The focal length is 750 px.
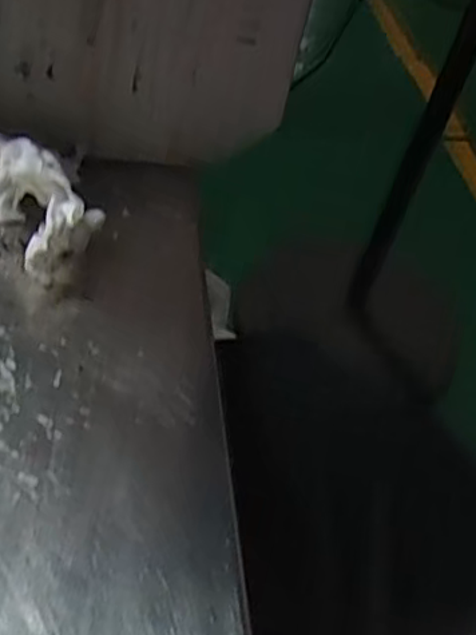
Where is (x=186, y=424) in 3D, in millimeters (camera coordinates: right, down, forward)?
(-21, 44, 304)

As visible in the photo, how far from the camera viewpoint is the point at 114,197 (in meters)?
0.40

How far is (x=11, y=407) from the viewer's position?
0.961 feet

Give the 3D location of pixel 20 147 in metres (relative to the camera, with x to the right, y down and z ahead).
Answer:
(-0.101, -0.079, 0.347)

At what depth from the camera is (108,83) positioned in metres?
0.39

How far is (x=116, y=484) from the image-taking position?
0.28 metres

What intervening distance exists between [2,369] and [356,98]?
1018 mm

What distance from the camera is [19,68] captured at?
1.227 feet

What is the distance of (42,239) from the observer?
1.053 ft

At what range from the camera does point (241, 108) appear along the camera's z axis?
1.328ft

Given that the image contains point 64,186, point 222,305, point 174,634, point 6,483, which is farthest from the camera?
point 222,305

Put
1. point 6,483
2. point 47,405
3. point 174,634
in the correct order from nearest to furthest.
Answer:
1. point 174,634
2. point 6,483
3. point 47,405

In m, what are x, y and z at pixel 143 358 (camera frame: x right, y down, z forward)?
(-0.041, 0.018, 0.323)

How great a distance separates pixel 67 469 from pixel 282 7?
249 millimetres

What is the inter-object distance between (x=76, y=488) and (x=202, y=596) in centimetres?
6.0

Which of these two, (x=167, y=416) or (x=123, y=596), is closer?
(x=123, y=596)

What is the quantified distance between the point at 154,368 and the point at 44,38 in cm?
17.2

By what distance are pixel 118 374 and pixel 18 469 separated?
6.2 cm

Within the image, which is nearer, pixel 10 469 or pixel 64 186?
pixel 10 469

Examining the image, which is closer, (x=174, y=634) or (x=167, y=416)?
(x=174, y=634)

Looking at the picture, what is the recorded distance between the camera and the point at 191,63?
384 mm

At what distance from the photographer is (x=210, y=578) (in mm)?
258

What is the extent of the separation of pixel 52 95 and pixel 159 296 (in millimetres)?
123
